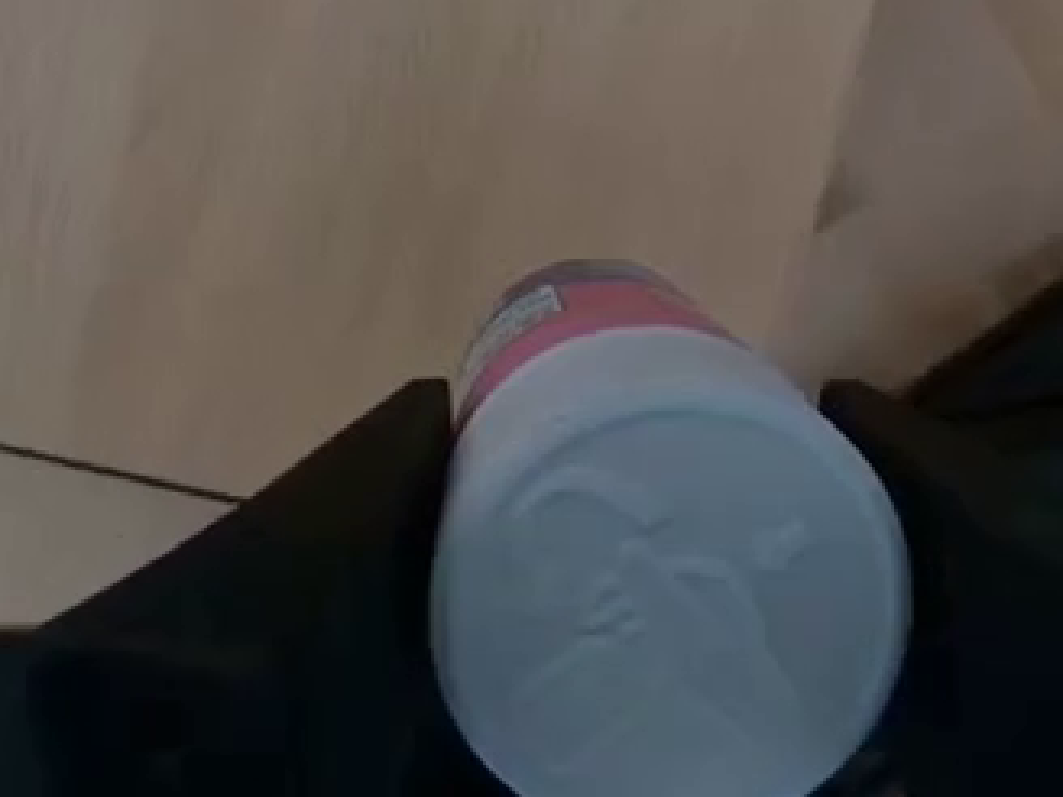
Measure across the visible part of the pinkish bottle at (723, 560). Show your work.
Real size ≈ 3.7 cm
Endpoints: (440, 524), (909, 585)
Apparent size = √((909 - 440)² + (585 - 524)²) = 473 px
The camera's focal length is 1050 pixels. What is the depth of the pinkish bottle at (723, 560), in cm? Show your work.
Distance from the camera = focal length × real size / apparent size = 1050 × 3.7 / 473 = 8.2 cm
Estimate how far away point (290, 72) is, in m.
0.185
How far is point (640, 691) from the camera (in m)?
0.082
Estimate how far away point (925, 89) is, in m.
0.235
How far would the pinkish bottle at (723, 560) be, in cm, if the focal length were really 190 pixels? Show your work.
Distance from the camera = focal length × real size / apparent size = 190 × 3.7 / 473 = 1.5 cm
